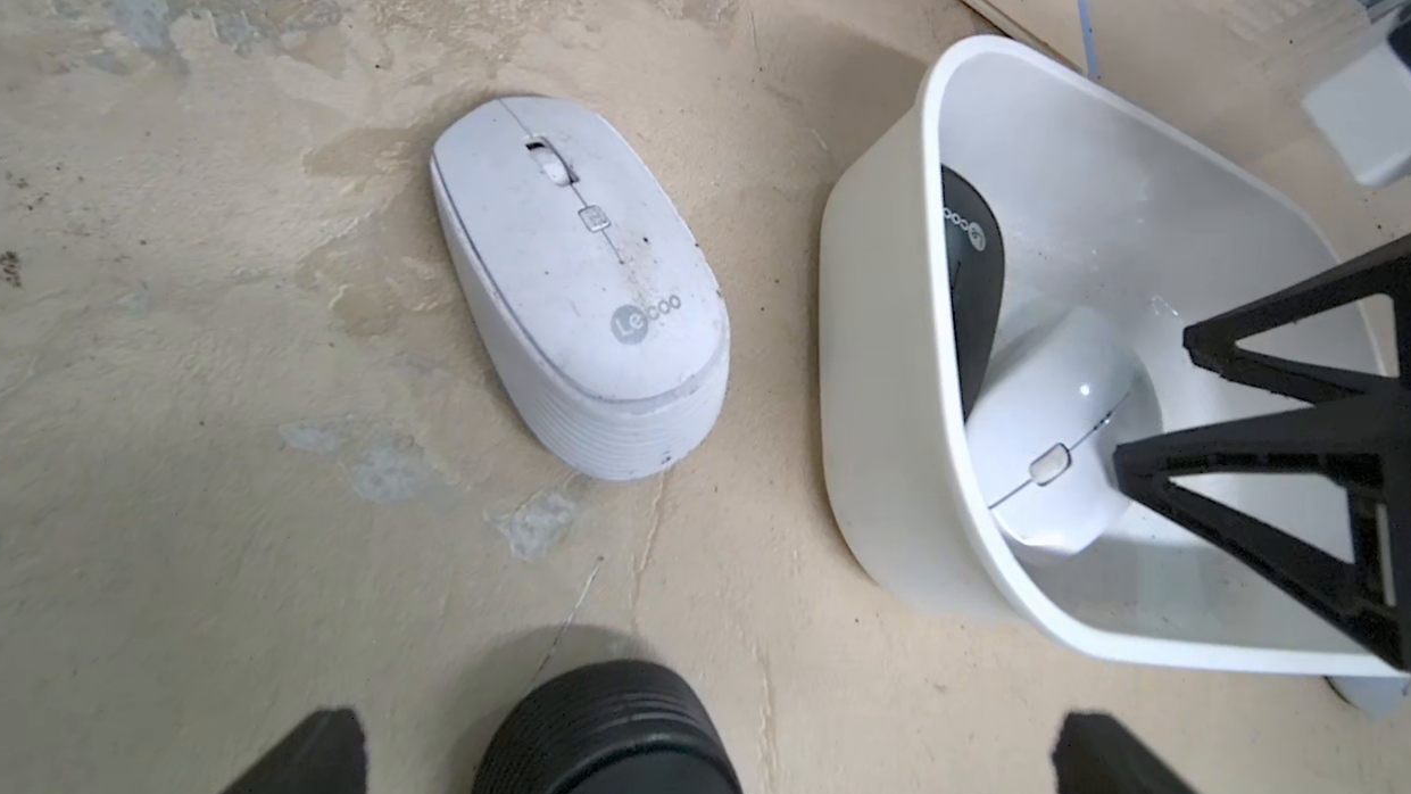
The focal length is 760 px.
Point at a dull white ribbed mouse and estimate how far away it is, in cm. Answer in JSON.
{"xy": [580, 282], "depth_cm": 17.7}
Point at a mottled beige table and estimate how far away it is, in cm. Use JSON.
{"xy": [17, 248], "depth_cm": 14.9}
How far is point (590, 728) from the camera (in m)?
0.152
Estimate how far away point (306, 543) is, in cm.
15.8
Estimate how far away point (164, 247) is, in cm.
16.2
